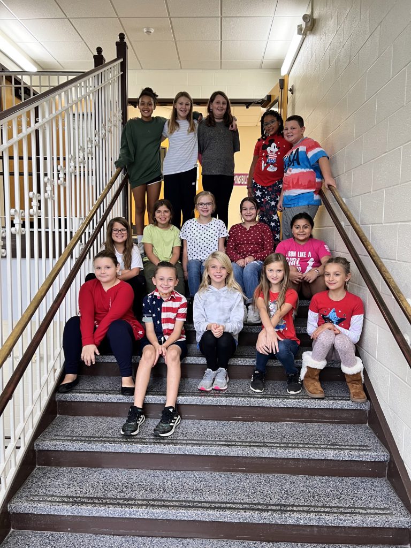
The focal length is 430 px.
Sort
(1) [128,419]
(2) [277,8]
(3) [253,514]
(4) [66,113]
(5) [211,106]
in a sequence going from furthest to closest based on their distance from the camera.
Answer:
(2) [277,8] > (5) [211,106] > (4) [66,113] > (1) [128,419] > (3) [253,514]

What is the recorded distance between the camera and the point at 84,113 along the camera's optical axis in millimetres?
2742

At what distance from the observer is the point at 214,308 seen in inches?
97.5

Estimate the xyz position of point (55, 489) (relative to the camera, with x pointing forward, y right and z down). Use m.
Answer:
(1.82, -0.64, 0.91)

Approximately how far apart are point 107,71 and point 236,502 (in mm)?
2998

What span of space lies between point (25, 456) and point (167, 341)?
0.85 m

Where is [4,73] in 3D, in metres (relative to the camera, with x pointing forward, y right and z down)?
(3.61, -1.70, -1.69)

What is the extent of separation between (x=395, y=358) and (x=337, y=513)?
0.69 meters

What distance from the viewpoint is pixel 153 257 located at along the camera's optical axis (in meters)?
3.00

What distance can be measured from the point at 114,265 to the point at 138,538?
1357 mm

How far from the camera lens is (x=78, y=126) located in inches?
118

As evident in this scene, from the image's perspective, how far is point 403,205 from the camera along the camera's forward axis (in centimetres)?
184

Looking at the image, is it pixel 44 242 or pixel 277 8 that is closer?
pixel 44 242

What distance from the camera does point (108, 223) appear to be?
118 inches

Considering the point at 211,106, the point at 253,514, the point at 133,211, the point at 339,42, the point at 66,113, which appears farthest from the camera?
the point at 133,211

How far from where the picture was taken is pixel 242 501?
174cm

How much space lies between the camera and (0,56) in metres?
4.98

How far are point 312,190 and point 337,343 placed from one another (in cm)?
130

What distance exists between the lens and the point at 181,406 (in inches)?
85.0

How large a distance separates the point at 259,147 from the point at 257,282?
146 centimetres

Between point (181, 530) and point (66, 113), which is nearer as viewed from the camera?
point (181, 530)

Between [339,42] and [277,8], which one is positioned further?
[277,8]

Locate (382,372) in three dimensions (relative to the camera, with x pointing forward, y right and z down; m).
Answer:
(2.04, 0.84, 0.47)
